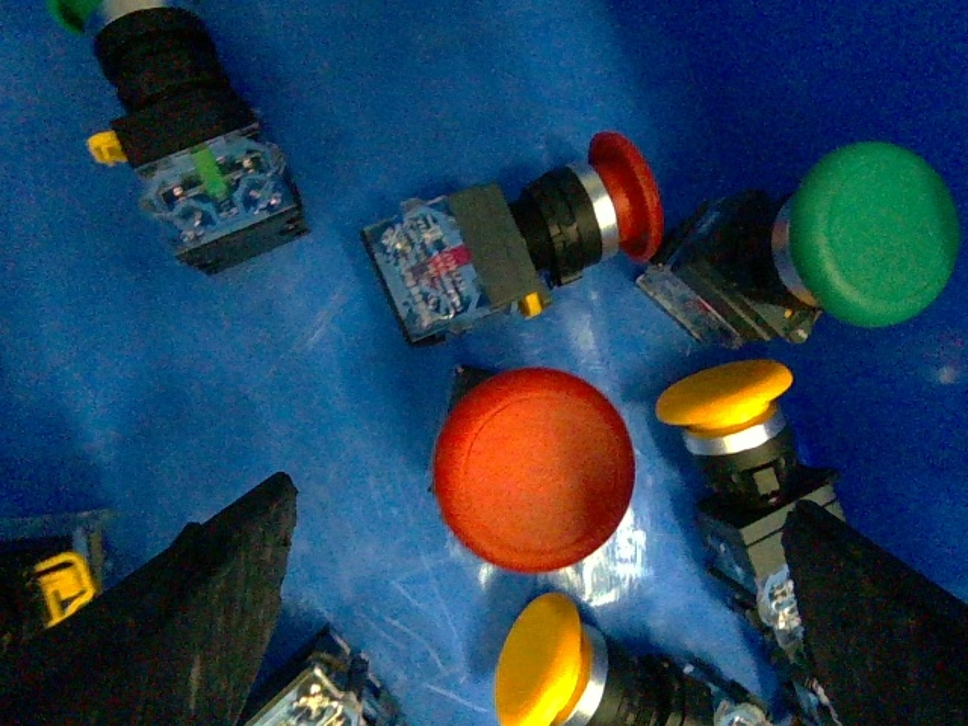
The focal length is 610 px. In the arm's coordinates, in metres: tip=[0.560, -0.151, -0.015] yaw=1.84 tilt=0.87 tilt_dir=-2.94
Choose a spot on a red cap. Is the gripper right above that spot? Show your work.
Red cap: pixel (533, 457)
Going straight down, the gripper lands at: (529, 505)
Offset right in the image ≈ 0.000 m
Offset up in the image ≈ 0.008 m
Image right, in the arm's axes = (cos(yaw), sin(yaw)) = (cos(1.84), sin(1.84)) = (-0.266, 0.964)
Image up, in the arm's axes = (-sin(yaw), cos(yaw)) = (-0.964, -0.266)
Move = offset right × image right + offset up × image up = 0.000 × (-0.266, 0.964) + 0.008 × (-0.964, -0.266) = (-0.008, -0.002) m
New position = tip + move = (0.560, -0.151) + (-0.008, -0.002) = (0.552, -0.153) m
Length of the move = √((-0.008)² + (-0.002)²) = 0.008 m
Lined up (within 0.02 m)? 0.008 < 0.02, so yes
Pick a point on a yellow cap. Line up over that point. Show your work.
Yellow cap: pixel (723, 400)
Going straight down, the gripper lands at: (529, 505)
Offset right in the image ≈ 0.059 m
Offset up in the image ≈ 0.034 m
Image right, in the arm's axes = (cos(yaw), sin(yaw)) = (cos(1.84), sin(1.84)) = (-0.266, 0.964)
Image up, in the arm's axes = (-sin(yaw), cos(yaw)) = (-0.964, -0.266)
Move = offset right × image right + offset up × image up = 0.059 × (-0.266, 0.964) + 0.034 × (-0.964, -0.266) = (-0.048, 0.048) m
New position = tip + move = (0.560, -0.151) + (-0.048, 0.048) = (0.512, -0.103) m
Length of the move = √((-0.048)² + 0.048²) = 0.068 m
Lined up to begin with (within 0.02 m)? 0.068 ≥ 0.02, so no
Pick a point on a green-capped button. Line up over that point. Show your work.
Green-capped button: pixel (874, 235)
Going straight down, the gripper lands at: (529, 505)
Offset right in the image ≈ 0.069 m
Offset up in the image ≈ 0.054 m
Image right, in the arm's axes = (cos(yaw), sin(yaw)) = (cos(1.84), sin(1.84)) = (-0.266, 0.964)
Image up, in the arm's axes = (-sin(yaw), cos(yaw)) = (-0.964, -0.266)
Move = offset right × image right + offset up × image up = 0.069 × (-0.266, 0.964) + 0.054 × (-0.964, -0.266) = (-0.070, 0.052) m
New position = tip + move = (0.560, -0.151) + (-0.070, 0.052) = (0.490, -0.099) m
Length of the move = √((-0.070)² + 0.052²) = 0.087 m
Lined up to begin with (within 0.02 m)? 0.087 ≥ 0.02, so no
